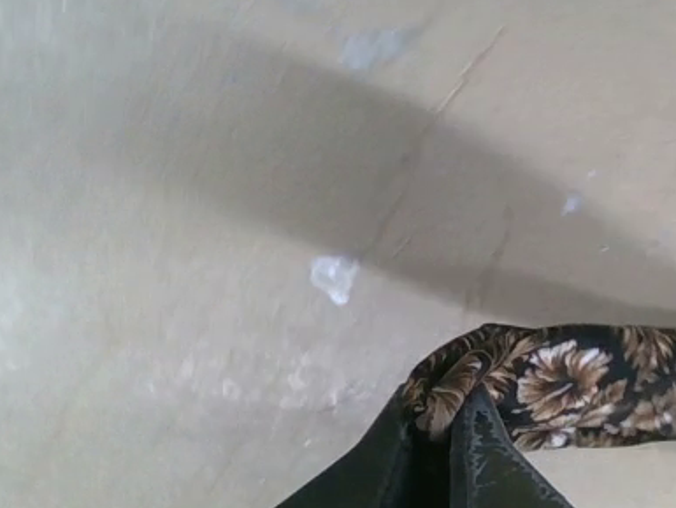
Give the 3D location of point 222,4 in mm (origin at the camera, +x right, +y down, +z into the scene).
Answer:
(-30, -69, 220)

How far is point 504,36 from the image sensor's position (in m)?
0.237

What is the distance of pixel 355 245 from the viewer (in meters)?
0.241

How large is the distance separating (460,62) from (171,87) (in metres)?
0.086

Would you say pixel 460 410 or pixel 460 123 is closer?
pixel 460 410

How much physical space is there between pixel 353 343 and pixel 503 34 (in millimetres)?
110

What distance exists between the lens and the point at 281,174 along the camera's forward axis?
0.762 ft

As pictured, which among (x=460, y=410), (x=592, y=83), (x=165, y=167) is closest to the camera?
(x=460, y=410)

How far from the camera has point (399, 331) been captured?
0.251 metres

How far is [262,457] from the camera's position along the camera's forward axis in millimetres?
250

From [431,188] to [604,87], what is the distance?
7.1 cm

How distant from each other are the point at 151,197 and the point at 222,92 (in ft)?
0.117

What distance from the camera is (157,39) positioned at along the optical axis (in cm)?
21.8

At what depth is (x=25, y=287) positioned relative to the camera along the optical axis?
225 millimetres

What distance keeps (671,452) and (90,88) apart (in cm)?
24.6

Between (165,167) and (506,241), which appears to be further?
(506,241)

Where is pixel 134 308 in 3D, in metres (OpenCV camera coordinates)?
(-0.057, 0.016, 0.232)

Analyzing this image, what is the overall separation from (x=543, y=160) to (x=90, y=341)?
15.1cm

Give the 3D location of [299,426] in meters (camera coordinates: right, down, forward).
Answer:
(-0.011, 0.056, 0.250)

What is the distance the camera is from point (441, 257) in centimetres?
24.8

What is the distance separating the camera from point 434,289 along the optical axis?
0.250 meters

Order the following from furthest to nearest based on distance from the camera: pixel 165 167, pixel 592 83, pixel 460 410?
1. pixel 592 83
2. pixel 165 167
3. pixel 460 410

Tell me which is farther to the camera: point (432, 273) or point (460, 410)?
point (432, 273)
